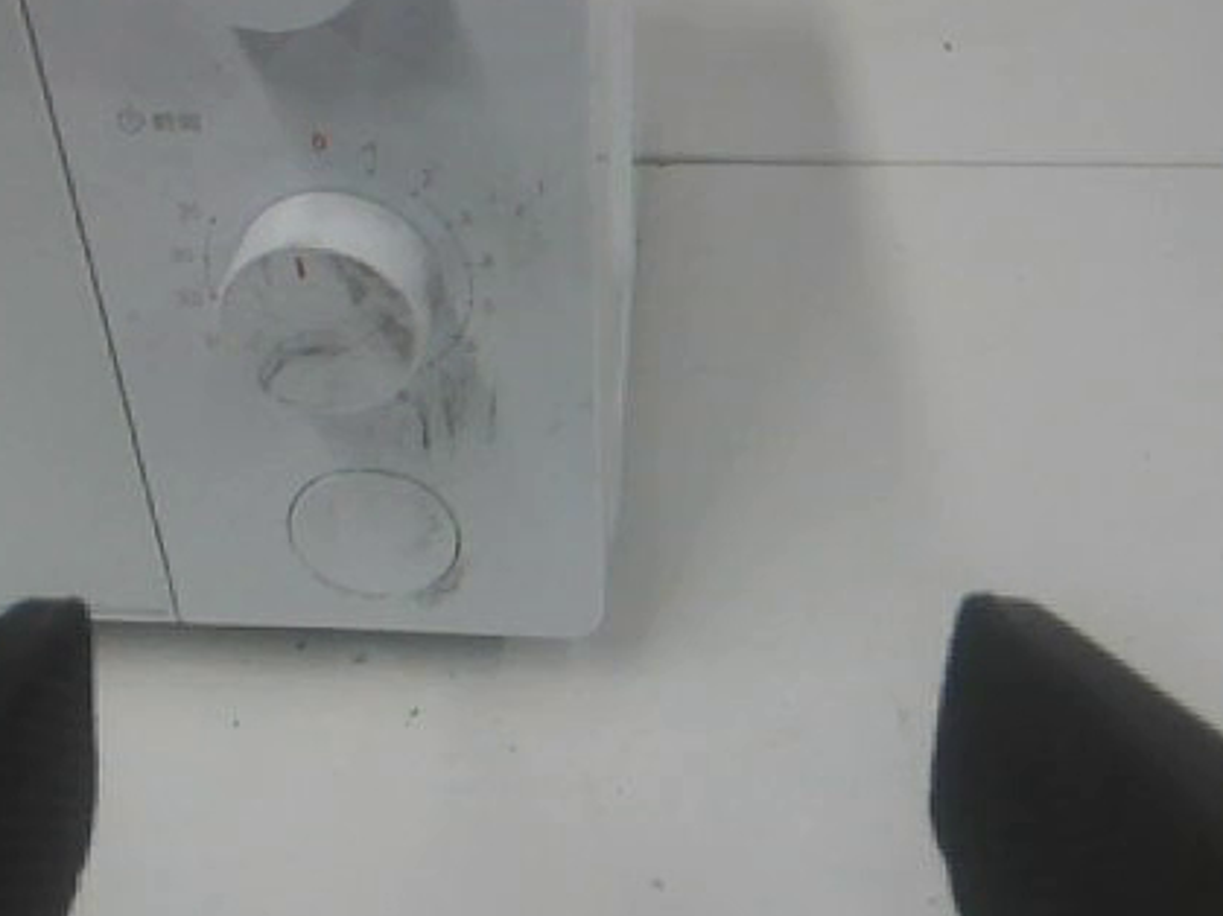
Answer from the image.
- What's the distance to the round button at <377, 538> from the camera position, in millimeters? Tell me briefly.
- The estimated depth of the round button at <377, 538> from the camera is 297 millimeters.
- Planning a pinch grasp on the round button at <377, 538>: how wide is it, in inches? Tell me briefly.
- From the image, the width of the round button at <377, 538> is estimated at 1.4 inches.
